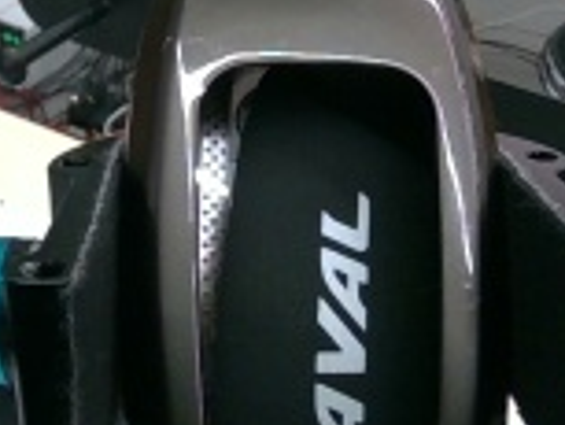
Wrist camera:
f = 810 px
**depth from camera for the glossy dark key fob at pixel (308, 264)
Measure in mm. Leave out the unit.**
78

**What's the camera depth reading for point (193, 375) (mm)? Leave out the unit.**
74

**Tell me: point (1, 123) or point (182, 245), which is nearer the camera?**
point (182, 245)

